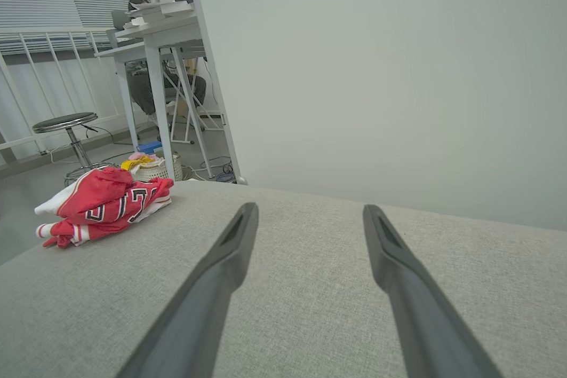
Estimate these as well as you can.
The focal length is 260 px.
Estimate the distance from the camera to the garment. Round it. Tell me briefly.
Answer:
Maybe 38 cm.
How broad is the garment? Round it. Tell me briefly.
Answer:
10 cm
